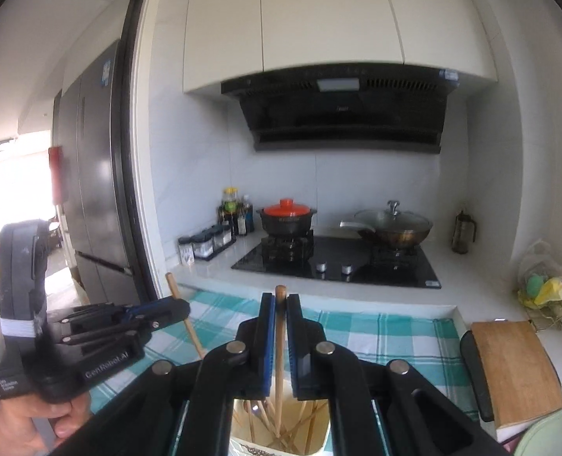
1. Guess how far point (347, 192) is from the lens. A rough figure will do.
1.15 m
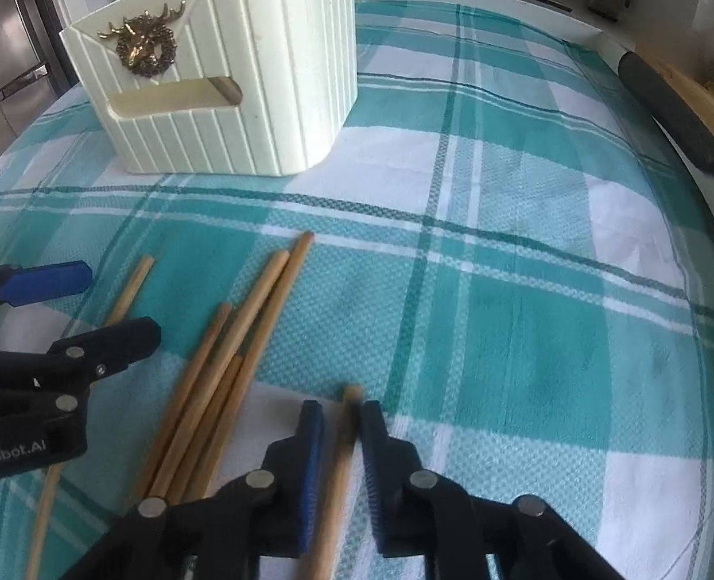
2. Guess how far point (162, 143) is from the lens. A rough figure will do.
0.18 m
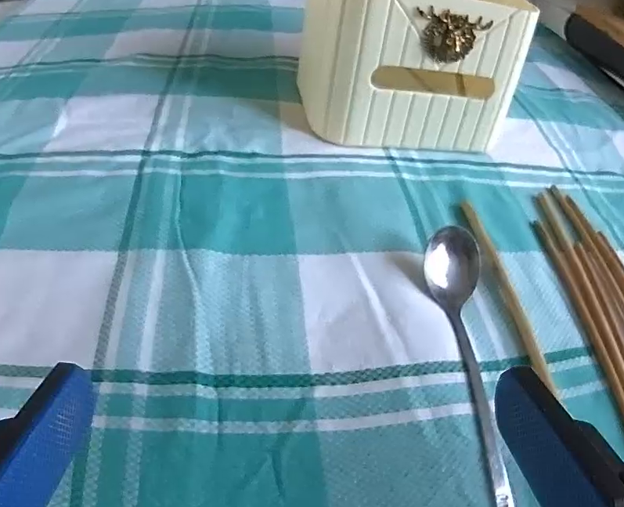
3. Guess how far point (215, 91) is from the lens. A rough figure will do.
0.39 m
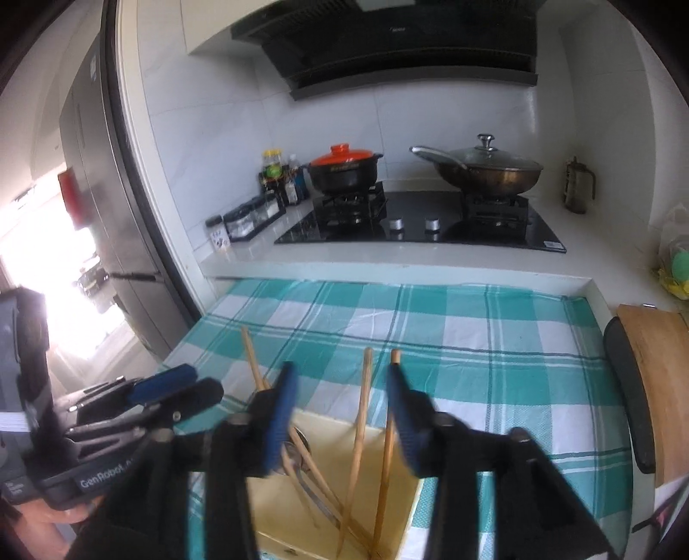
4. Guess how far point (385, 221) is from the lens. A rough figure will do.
0.69 m
